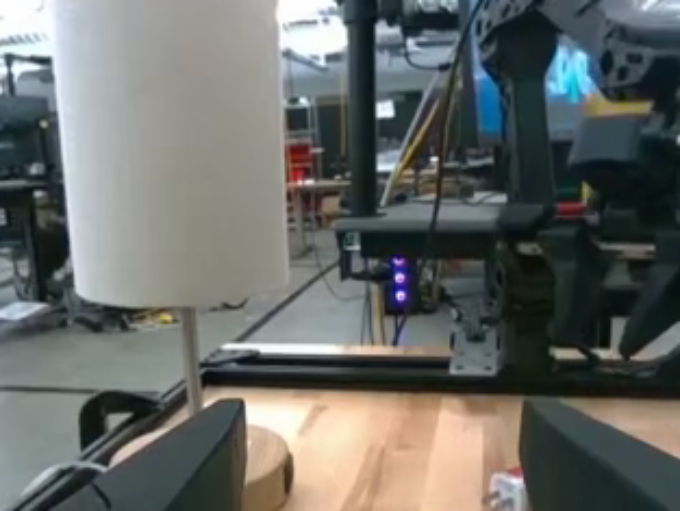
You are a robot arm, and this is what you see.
Input: So how far is point (213,294) from point (561,83) (centimetres)? Roughly is fine.
Output: 83 centimetres
Input: distance camera point (329,68)
(in centimetres) Roughly is fine.
Output: 443 centimetres
Input: Quick one: point (561,83) or point (200,64), which is farther out from the camera?
Output: point (561,83)
Input: hey which is further back, point (409,198) or point (213,294)
Output: point (409,198)
Input: How far would I have to move to get from point (109,98) to point (329,68) in a straight line (centimetres)? Roughly is fine.
Output: 413 centimetres
Input: Depth reading at point (109,98) (centimetres)? Roughly is fine.
Output: 44 centimetres
Input: Please tell me the depth of point (250,481) as seen from the camera. (in centimetres) Roughly is fine.
Output: 49 centimetres
